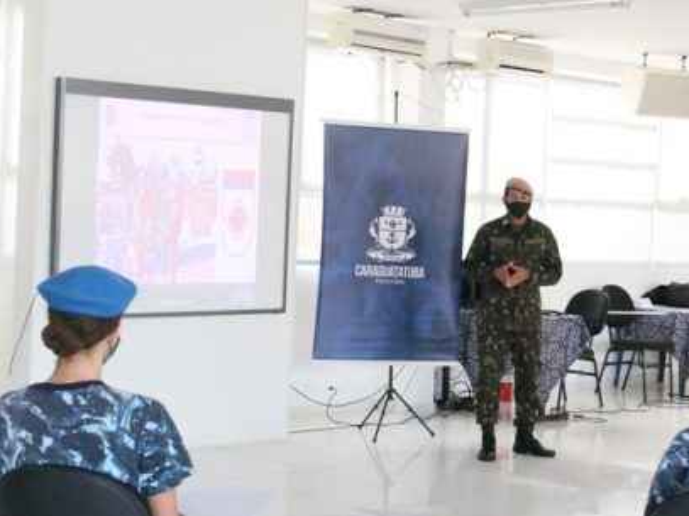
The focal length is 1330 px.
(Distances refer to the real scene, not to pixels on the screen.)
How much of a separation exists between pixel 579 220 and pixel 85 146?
5510 mm

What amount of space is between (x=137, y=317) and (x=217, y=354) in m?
0.57

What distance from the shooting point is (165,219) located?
693cm

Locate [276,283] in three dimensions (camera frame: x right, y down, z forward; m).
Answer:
(-0.38, 0.14, 7.45)

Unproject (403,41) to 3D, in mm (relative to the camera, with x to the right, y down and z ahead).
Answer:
(383, -1404, 8611)

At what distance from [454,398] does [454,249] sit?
5.17ft

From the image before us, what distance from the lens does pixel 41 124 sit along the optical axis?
6502mm

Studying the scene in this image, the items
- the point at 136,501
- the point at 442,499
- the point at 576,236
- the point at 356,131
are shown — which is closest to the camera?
the point at 136,501

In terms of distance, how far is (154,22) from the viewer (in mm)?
6872

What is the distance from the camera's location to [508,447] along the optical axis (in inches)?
300

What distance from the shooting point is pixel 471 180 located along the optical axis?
996cm

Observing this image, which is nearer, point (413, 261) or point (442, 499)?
point (442, 499)

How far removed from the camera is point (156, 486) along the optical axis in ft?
8.82

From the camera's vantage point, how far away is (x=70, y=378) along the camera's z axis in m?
2.74

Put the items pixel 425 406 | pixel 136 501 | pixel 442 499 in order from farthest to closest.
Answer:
pixel 425 406, pixel 442 499, pixel 136 501

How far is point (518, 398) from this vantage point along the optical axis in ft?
24.3

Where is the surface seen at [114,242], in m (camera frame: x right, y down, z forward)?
(-1.17, -0.08, 6.74)

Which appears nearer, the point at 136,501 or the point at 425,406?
the point at 136,501

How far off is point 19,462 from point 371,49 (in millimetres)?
6121

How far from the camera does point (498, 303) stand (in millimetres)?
7327

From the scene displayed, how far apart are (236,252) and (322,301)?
60 cm

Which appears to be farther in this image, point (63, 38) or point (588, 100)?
point (588, 100)

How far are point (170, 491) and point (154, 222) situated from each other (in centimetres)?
430
